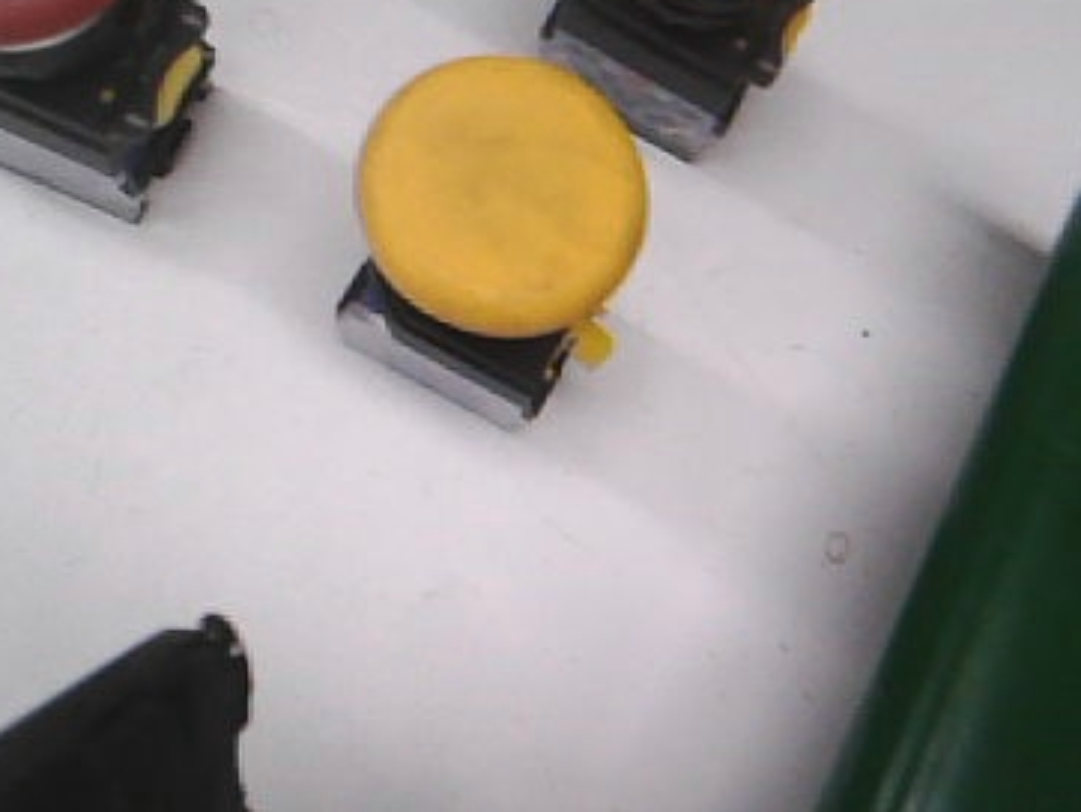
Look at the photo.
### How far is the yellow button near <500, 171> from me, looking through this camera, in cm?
19.1 centimetres

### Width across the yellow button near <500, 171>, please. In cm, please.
3.7 centimetres

